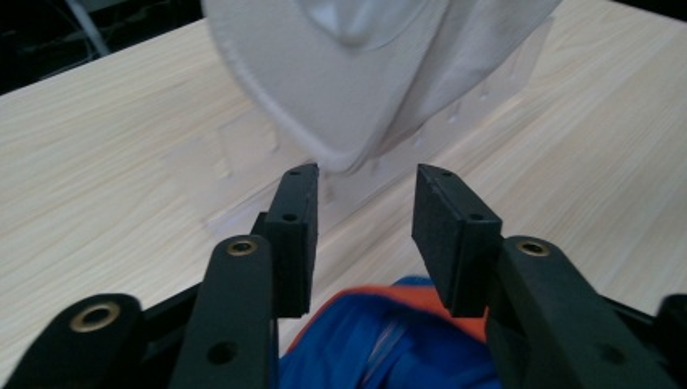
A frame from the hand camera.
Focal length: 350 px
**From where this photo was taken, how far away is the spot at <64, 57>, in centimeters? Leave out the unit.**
151.4

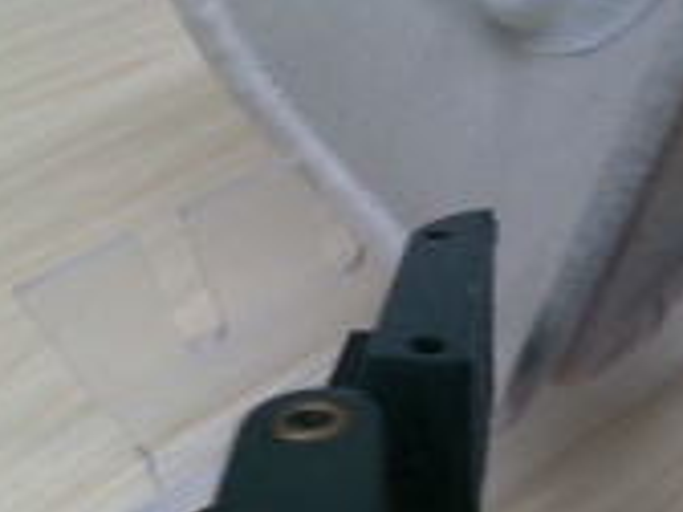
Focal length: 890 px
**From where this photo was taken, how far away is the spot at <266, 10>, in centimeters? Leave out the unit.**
17.4

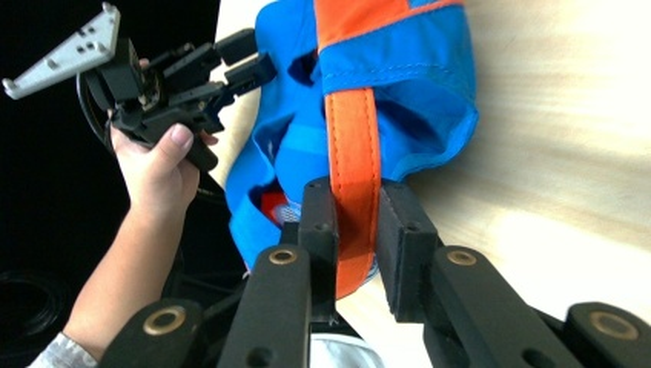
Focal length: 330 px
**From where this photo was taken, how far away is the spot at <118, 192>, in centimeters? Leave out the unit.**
107.6

